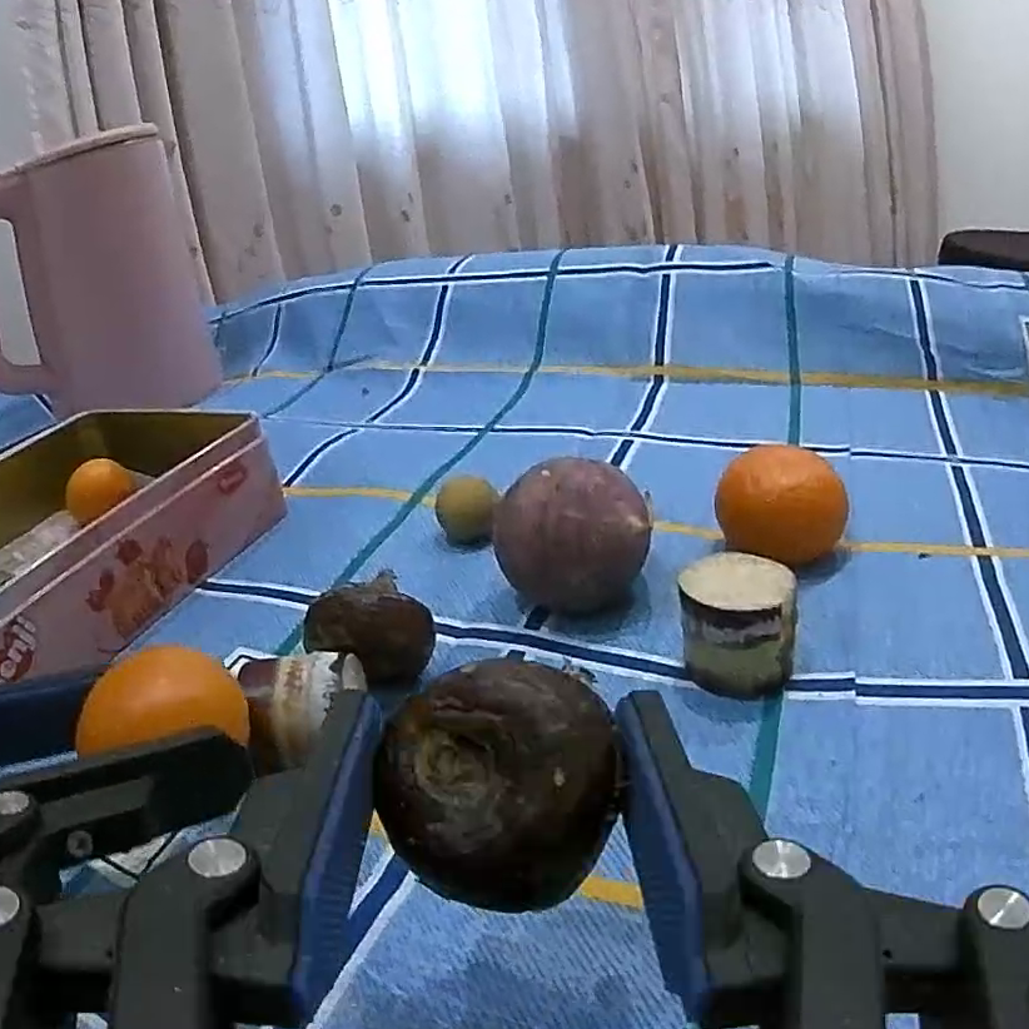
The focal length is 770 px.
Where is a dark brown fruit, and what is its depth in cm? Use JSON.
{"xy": [498, 778], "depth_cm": 10.2}
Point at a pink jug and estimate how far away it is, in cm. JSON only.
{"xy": [109, 281], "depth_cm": 47.3}
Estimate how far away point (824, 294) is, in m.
0.394
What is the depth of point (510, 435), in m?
0.384
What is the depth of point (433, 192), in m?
1.300
